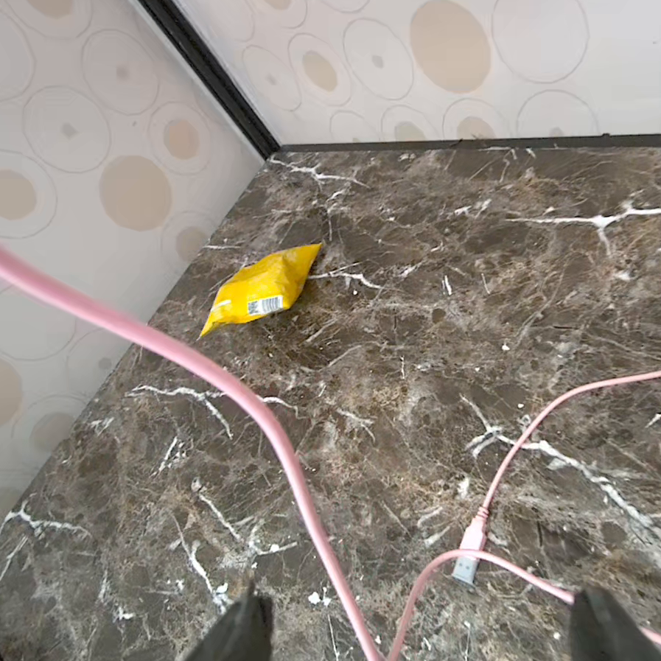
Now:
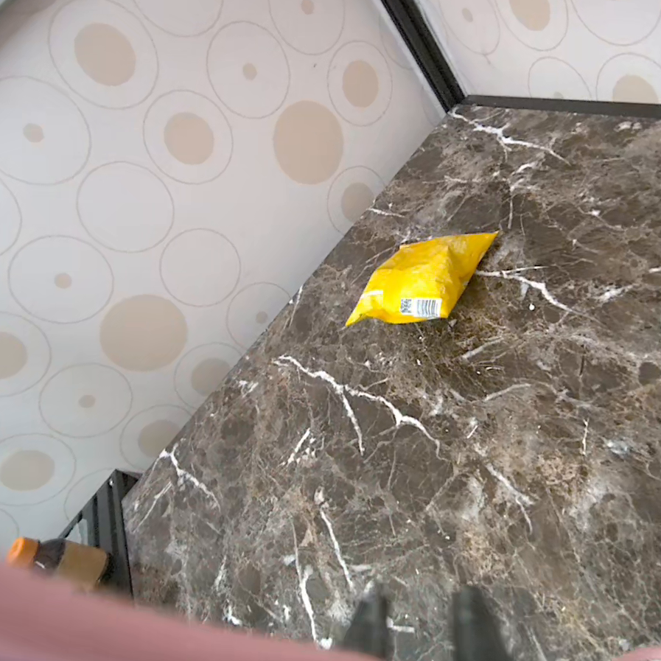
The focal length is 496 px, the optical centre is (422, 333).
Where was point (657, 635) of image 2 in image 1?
[460, 468]
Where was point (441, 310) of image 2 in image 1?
[283, 304]
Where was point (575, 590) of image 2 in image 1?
[407, 464]
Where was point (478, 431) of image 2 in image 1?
[327, 389]
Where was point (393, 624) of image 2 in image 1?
[278, 548]
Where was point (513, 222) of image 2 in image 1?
[333, 235]
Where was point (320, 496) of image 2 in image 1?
[196, 484]
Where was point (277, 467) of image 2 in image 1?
[148, 478]
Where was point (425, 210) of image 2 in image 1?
[258, 238]
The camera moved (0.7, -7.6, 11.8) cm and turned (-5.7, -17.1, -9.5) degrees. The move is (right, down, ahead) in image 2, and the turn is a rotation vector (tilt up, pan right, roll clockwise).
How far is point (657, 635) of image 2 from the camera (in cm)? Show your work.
Match in image 1: (460, 468)
Lens distortion: small, but non-square pixels can throw off triangulation
Depth ~ 26.9 cm
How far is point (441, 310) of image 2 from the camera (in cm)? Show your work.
Match in image 1: (283, 304)
Lens distortion: small
Corrected for the turn = (283, 304) rotated by (5.7, 17.1, 9.5) degrees = (444, 246)
Parallax in y = 246 - 310 = -64 px
Pixels from centre = 246 - 333 = -87 px
Depth = (focal length * move down - pixels from centre * move ahead) / parallax = (496 * (-7.6) - (-87) * 11.8) / (-64) = (-3769.6 - (-1026.6)) / (-64) = -2743 / (-64) = 42.9 cm
